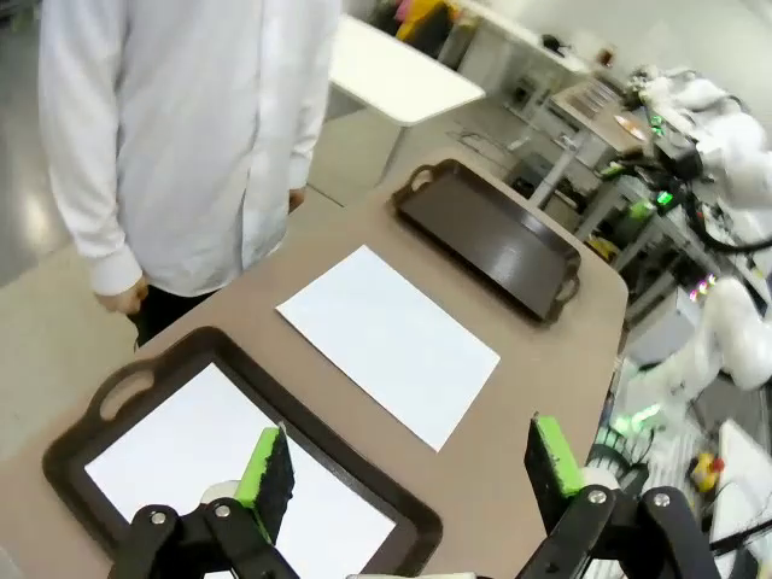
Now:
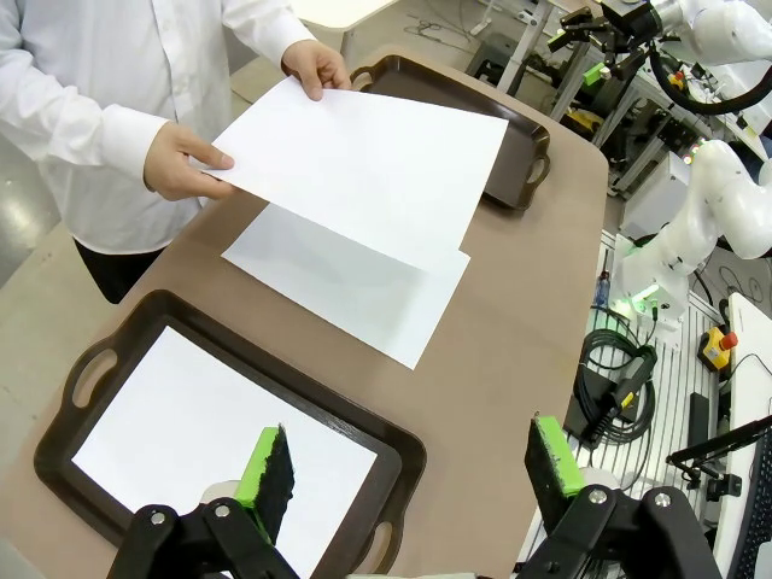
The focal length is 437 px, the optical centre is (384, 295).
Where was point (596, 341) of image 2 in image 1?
[595, 454]
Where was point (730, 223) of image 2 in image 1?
[735, 354]
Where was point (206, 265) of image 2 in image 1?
[259, 314]
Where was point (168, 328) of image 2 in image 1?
[212, 365]
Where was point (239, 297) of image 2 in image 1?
[286, 352]
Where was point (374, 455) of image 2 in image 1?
[393, 524]
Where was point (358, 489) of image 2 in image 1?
[373, 554]
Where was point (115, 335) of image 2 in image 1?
[159, 358]
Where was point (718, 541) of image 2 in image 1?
out of view
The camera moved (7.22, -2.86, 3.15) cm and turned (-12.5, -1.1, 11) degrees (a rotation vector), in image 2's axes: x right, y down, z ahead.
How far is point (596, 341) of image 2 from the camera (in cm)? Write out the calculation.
Match in image 1: (595, 454)
Lens distortion: too large to triangulate
Depth ≈ 80.1 cm
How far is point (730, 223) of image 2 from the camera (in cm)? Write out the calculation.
Match in image 1: (735, 354)
Lens distortion: too large to triangulate
Depth ≈ 59.2 cm
